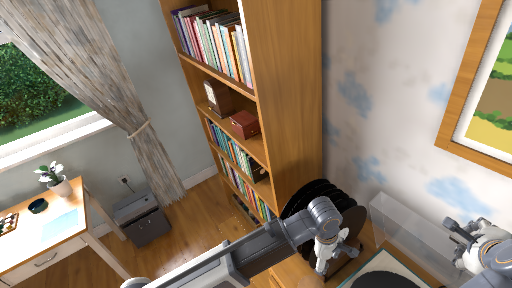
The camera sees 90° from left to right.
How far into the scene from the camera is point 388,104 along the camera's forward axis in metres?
0.836

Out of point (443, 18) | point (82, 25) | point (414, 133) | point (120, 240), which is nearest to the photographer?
point (443, 18)

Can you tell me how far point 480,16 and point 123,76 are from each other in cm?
193.8

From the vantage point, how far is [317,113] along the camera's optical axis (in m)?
1.099

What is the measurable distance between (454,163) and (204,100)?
1444 mm

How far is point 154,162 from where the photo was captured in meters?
2.235

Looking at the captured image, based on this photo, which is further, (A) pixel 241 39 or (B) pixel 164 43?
(B) pixel 164 43

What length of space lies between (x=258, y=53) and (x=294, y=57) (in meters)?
0.154

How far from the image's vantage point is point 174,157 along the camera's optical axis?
2429 millimetres

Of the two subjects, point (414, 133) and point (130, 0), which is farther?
point (130, 0)

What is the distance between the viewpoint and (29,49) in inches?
58.94

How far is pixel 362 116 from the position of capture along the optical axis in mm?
954

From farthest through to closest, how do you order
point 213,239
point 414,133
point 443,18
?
point 213,239
point 414,133
point 443,18

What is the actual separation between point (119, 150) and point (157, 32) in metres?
0.995

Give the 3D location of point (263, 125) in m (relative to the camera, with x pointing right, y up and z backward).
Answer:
(0.028, 0.070, -0.959)

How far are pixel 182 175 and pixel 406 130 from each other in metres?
2.168

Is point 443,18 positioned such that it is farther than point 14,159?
No

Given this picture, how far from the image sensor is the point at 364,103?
91.8cm

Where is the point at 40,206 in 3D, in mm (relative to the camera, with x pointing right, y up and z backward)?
(-1383, -401, -1635)

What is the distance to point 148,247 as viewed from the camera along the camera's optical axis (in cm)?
218.5

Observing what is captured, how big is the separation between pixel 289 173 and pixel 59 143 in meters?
1.730

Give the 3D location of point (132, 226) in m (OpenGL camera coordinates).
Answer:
(-0.990, -0.661, -2.042)

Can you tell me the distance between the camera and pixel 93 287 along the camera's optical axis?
6.496ft
